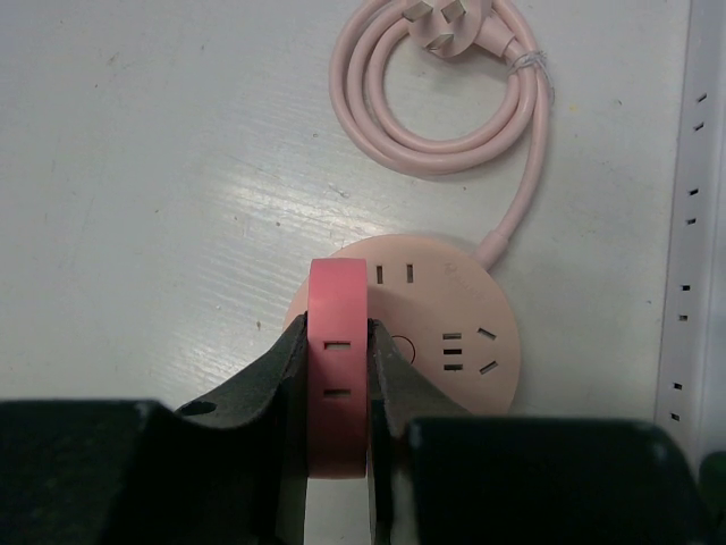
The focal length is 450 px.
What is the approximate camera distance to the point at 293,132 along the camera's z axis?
222mm

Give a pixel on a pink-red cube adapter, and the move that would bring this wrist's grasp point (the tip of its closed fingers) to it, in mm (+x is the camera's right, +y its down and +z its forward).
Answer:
(338,385), offset (1, 4, -60)

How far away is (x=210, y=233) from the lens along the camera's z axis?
22.3cm

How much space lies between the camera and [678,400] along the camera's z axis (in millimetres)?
185

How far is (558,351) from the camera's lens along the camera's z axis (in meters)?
0.20

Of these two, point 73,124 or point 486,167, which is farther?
point 73,124

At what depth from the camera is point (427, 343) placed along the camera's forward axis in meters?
0.18

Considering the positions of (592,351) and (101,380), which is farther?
(101,380)

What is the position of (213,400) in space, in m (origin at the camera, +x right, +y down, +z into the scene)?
(-0.027, 0.023, 0.080)

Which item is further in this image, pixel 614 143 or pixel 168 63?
pixel 168 63

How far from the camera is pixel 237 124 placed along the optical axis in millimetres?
225

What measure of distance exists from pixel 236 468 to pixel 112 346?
216 mm

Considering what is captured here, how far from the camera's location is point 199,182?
8.86 inches

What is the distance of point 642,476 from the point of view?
0.03 metres

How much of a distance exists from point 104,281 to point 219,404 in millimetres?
183

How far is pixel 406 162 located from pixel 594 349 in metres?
0.12

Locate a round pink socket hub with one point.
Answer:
(454, 341)

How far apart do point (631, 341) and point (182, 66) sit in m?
0.26

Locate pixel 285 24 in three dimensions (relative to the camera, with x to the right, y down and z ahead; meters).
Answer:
(-0.039, -0.129, 0.227)
